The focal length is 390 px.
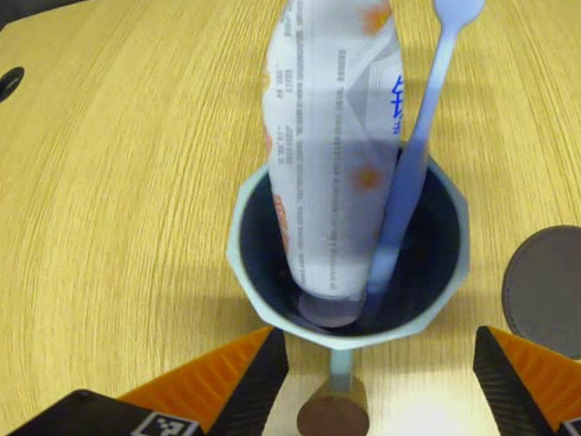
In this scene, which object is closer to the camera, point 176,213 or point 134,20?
point 176,213

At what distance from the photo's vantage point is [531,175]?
220 millimetres

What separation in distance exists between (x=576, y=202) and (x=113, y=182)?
344 mm

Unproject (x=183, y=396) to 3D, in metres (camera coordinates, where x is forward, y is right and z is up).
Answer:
(0.104, -0.036, -0.063)

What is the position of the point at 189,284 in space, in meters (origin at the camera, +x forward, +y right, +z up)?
(0.239, -0.067, -0.050)

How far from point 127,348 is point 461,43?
37.8 cm

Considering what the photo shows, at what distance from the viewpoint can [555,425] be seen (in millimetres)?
67

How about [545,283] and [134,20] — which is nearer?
[545,283]

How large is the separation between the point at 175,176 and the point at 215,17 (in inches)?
7.78

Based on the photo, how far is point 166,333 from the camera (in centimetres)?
23.0

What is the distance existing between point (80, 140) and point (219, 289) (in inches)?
7.98

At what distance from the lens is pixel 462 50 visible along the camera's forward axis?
267 mm

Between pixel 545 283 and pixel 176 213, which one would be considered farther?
pixel 176 213

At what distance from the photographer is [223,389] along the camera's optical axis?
0.361ft

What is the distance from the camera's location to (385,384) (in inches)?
7.88

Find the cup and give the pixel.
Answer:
(437, 253)

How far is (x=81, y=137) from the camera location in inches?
11.94

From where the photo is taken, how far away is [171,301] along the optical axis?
23.7 cm
